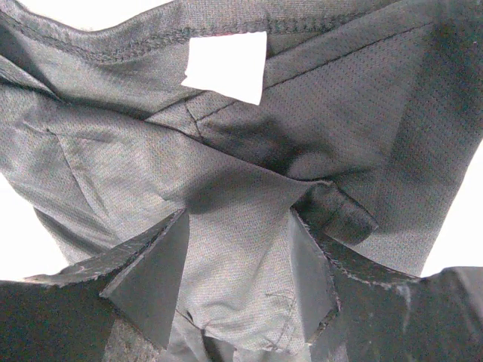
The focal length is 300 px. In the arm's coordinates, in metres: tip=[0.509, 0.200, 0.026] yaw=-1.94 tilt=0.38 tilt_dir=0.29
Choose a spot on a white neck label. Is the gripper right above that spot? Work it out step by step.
White neck label: at (227, 66)
Where the gripper would land: (237, 216)
Gap right in the image ≈ -0.002 m
Gap up in the image ≈ 0.072 m
Image right, in the arm's axes = (cos(yaw), sin(yaw)) = (cos(-1.94), sin(-1.94)) = (-0.361, -0.933)
Image up, in the arm's axes = (-sin(yaw), cos(yaw)) = (0.933, -0.361)
Move = gap right × image right + gap up × image up = -0.002 × (-0.361, -0.933) + 0.072 × (0.933, -0.361) = (0.068, -0.024) m
Target = tip + move = (0.509, 0.200) + (0.068, -0.024) = (0.577, 0.176) m
Distance to move = √(0.068² + (-0.024)²) = 0.072 m
Lined up (within 0.02 m)? 0.072 ≥ 0.02, so no
